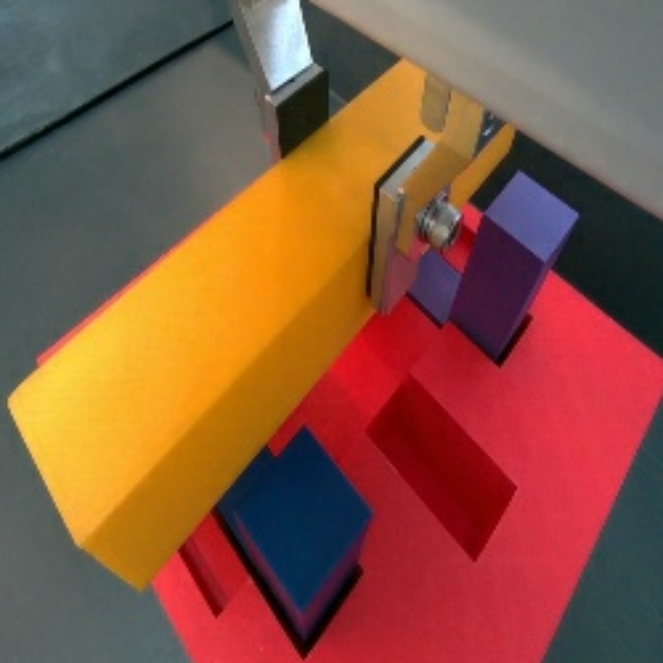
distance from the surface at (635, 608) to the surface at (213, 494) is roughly 23 cm
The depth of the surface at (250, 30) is 12 cm.
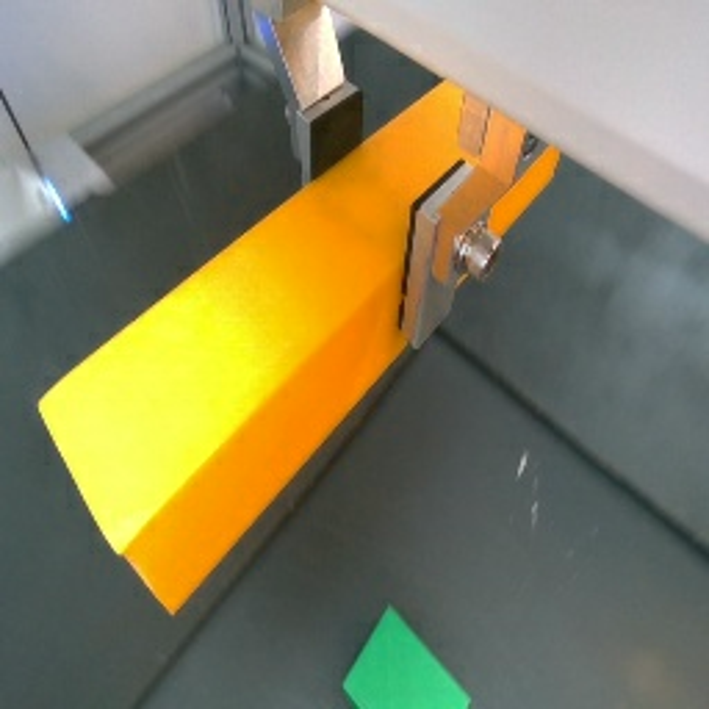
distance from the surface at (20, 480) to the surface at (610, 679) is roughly 37 cm
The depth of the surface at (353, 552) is 32 cm.
